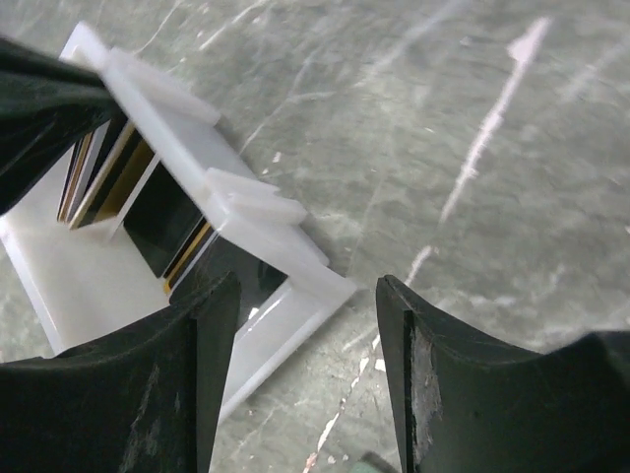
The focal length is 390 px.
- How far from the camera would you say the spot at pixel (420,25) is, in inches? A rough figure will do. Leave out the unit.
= 8
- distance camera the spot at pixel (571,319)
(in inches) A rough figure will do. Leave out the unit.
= 6
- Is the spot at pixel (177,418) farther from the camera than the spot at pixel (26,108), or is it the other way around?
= spot at pixel (26,108)
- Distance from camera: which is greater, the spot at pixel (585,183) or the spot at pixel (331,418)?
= spot at pixel (331,418)
